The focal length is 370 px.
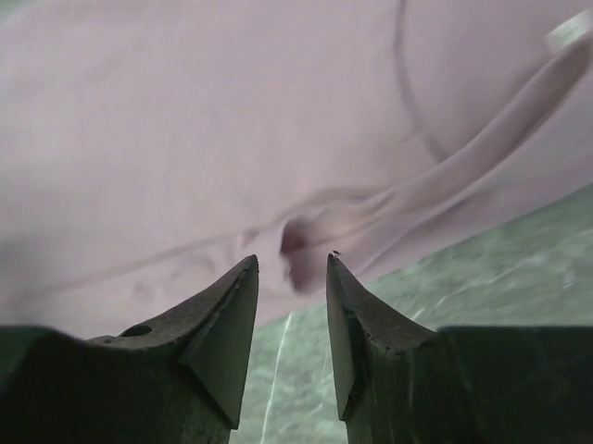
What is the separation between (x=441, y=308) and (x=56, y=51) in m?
0.333

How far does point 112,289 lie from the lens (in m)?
0.299

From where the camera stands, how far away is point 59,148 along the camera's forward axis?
287mm

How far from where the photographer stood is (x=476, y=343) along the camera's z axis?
0.108ft

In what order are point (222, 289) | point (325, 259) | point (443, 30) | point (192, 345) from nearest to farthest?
point (192, 345) → point (222, 289) → point (443, 30) → point (325, 259)

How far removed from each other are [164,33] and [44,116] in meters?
0.125

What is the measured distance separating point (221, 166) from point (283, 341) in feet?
0.440

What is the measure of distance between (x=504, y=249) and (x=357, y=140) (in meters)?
0.110

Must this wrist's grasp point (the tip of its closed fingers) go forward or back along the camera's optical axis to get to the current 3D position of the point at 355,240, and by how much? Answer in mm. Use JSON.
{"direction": "forward", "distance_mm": 89}

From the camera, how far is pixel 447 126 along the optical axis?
21.2cm

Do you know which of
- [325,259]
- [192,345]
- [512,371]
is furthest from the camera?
[325,259]

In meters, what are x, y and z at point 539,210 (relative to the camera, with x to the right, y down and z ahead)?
(0.136, -0.006, 0.208)

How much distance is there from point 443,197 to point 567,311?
0.099 metres

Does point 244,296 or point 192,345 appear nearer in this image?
point 192,345

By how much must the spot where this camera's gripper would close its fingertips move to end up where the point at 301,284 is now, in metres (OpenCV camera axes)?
(0.004, 0.026, 0.100)

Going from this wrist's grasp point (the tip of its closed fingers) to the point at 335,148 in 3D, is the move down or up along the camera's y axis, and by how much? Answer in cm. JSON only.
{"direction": "up", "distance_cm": 6.4}

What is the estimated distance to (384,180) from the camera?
0.227m

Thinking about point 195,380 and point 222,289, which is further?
point 222,289

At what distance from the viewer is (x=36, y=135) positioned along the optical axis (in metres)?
0.291

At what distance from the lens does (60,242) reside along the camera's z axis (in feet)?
0.999

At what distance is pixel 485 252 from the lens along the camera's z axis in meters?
0.219

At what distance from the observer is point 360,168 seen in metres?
0.229

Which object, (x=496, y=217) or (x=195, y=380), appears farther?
(x=496, y=217)

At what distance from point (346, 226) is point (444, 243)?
0.061 m

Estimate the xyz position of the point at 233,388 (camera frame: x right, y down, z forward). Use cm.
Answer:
(-2.0, 4.8, 10.3)

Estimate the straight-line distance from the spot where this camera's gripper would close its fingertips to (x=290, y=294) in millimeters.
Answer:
110

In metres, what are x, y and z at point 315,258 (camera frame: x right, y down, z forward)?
(0.008, 0.026, 0.247)
